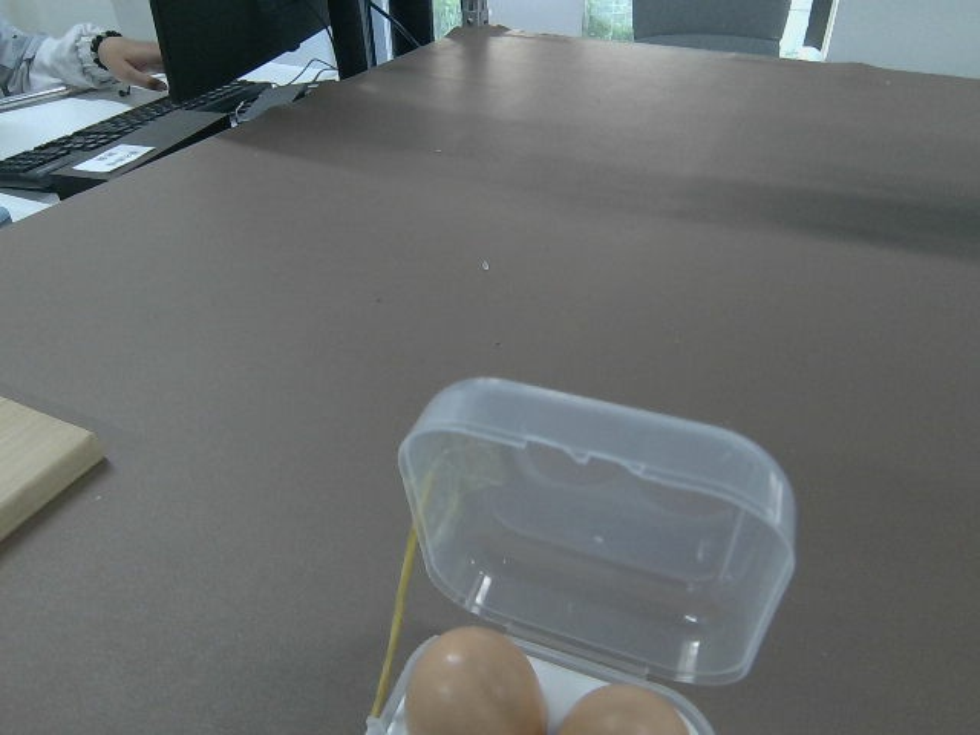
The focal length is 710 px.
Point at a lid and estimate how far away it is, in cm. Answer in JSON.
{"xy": [620, 535], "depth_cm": 23.3}
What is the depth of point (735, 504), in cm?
17.5
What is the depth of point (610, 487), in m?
0.23
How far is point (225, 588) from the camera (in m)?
0.30
